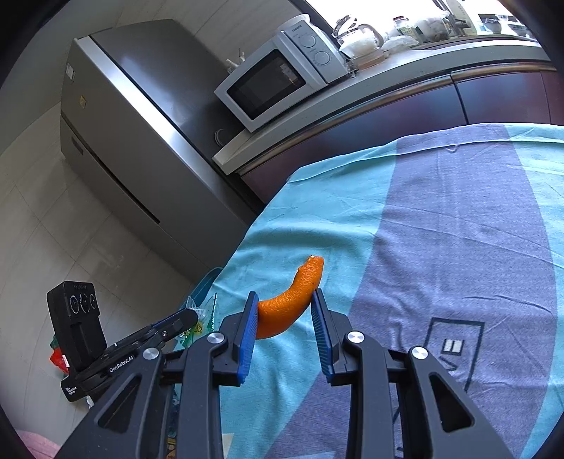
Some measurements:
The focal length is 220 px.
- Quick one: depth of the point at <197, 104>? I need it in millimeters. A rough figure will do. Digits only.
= 670
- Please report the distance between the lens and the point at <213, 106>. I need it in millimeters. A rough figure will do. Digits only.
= 731
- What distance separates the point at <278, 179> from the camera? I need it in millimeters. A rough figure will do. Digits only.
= 675
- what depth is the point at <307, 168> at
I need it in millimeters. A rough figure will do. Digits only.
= 389
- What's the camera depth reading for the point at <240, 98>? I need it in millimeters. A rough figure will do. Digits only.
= 669
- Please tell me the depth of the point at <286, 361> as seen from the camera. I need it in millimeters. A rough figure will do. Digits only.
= 162
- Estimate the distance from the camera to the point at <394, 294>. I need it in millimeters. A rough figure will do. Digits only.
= 142
